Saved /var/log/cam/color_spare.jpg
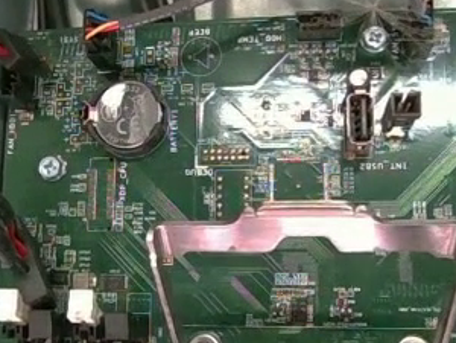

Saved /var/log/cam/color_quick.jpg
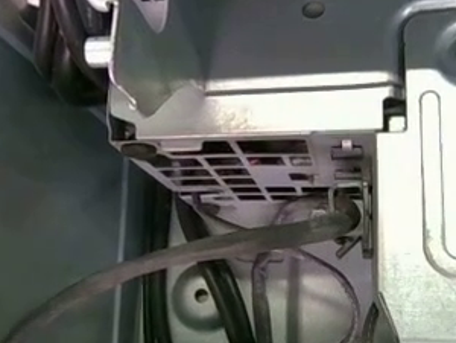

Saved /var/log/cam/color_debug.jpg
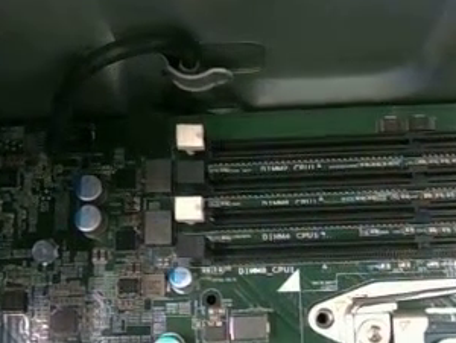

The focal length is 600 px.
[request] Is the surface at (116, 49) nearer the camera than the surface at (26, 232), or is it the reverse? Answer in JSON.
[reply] {"result": "surface at (116, 49)"}
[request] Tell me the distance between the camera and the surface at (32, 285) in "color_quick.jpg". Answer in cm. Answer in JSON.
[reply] {"result_cm": 16.6}
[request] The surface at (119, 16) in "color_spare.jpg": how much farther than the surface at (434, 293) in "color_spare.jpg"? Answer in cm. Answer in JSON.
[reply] {"result_cm": 4.6}
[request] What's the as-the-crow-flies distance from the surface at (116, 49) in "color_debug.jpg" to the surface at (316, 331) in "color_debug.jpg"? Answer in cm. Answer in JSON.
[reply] {"result_cm": 9.3}
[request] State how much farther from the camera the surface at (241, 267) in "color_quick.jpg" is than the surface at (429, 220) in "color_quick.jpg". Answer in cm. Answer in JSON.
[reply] {"result_cm": 10.0}
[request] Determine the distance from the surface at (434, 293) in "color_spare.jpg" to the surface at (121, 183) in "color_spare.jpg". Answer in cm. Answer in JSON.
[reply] {"result_cm": 9.3}
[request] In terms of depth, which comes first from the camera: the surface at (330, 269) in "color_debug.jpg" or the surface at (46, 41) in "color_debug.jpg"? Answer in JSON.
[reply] {"result": "surface at (46, 41) in \"color_debug.jpg\""}
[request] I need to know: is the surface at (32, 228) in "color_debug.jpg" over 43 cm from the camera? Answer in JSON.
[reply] {"result": false}
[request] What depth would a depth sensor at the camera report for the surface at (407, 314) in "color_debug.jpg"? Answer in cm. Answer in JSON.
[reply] {"result_cm": 16.2}
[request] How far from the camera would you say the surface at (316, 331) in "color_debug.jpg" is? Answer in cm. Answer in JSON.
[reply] {"result_cm": 16.7}
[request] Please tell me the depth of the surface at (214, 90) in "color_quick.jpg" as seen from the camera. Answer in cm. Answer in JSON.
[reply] {"result_cm": 13.7}
